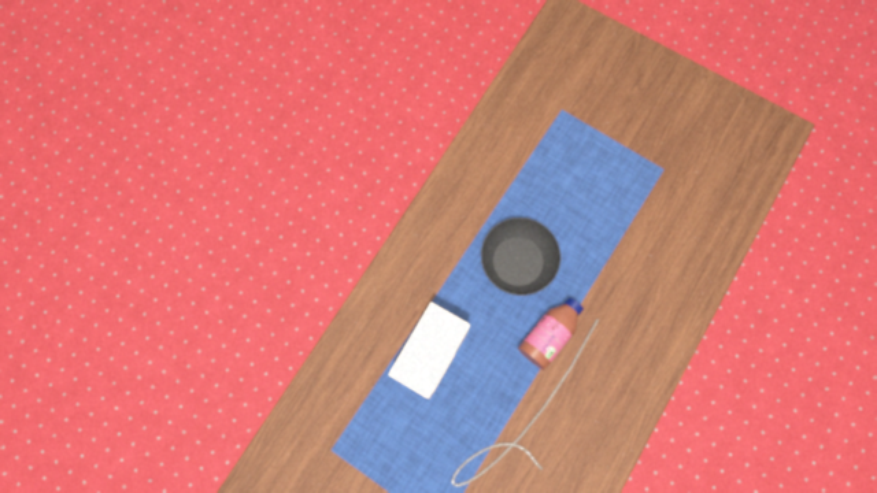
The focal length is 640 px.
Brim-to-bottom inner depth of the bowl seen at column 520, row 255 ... 39 mm
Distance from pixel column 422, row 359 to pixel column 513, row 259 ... 245 mm
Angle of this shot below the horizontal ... 76°
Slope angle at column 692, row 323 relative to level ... 0°
